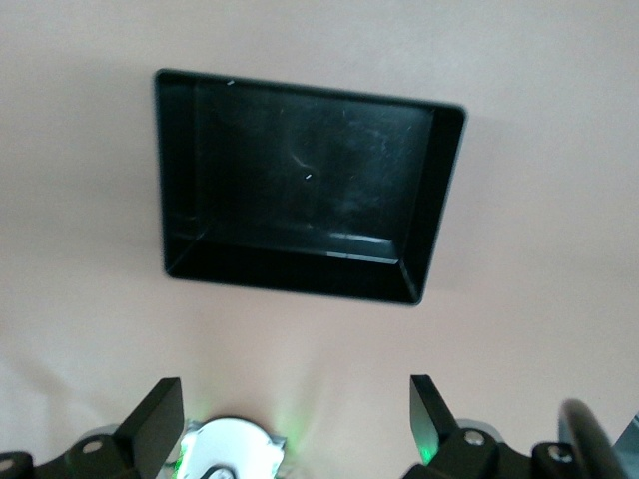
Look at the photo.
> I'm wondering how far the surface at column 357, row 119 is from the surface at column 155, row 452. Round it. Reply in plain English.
Straight-line distance, the surface at column 155, row 452 to the surface at column 357, row 119: 44cm.
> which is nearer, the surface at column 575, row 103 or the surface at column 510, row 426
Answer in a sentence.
Of the surface at column 575, row 103 and the surface at column 510, row 426, the camera is closer to the surface at column 575, row 103.
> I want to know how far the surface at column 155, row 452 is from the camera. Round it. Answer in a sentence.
From where the picture was taken, the surface at column 155, row 452 is about 12cm away.
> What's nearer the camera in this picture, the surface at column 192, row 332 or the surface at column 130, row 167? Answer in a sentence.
When the surface at column 192, row 332 and the surface at column 130, row 167 are compared by distance to the camera, the closer is the surface at column 130, row 167.
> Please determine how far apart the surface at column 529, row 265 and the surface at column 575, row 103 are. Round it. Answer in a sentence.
The surface at column 529, row 265 and the surface at column 575, row 103 sit about 22cm from each other.
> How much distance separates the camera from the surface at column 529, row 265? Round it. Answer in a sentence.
From the lens, the surface at column 529, row 265 is about 56cm away.
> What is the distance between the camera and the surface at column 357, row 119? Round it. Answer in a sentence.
The z-distance from the camera to the surface at column 357, row 119 is 49cm.
